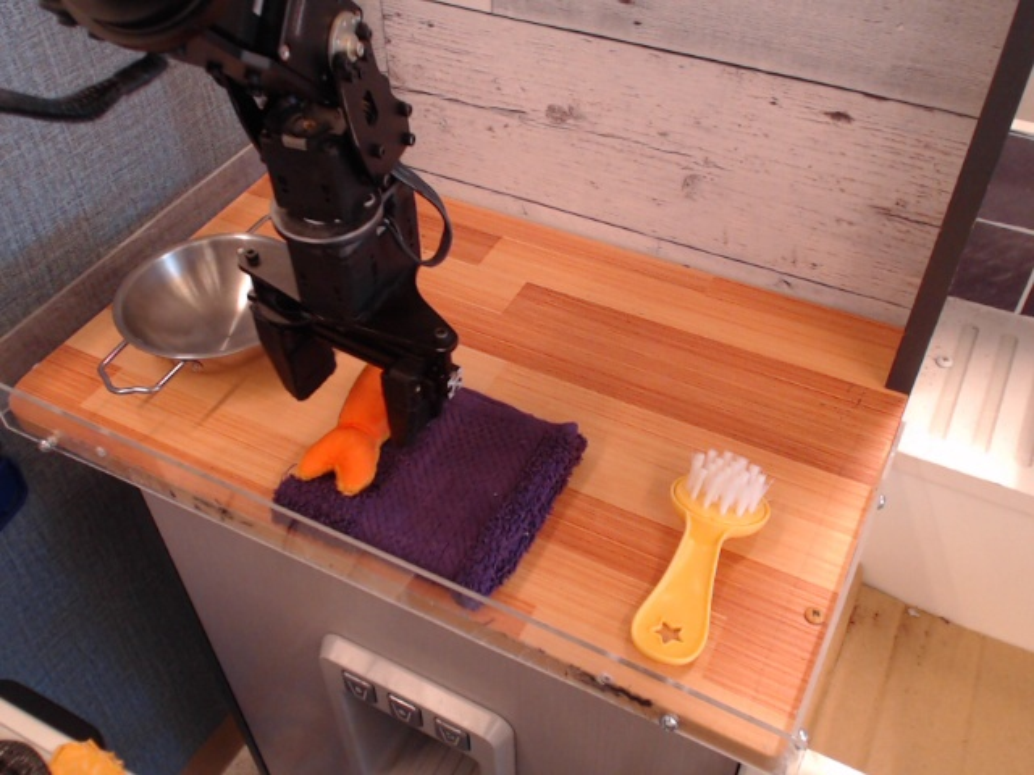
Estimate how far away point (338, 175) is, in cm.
32.5
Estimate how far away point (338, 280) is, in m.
0.359
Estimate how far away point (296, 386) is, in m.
0.429
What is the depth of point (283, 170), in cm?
33.0
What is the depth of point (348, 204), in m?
0.336
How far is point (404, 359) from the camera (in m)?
0.380
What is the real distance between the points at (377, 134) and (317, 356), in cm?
13.5
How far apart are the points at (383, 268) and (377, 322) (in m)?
0.021
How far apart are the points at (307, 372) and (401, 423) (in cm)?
5.9
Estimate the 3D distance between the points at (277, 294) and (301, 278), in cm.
3.4
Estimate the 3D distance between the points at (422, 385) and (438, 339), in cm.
2.3
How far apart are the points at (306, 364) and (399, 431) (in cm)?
5.7
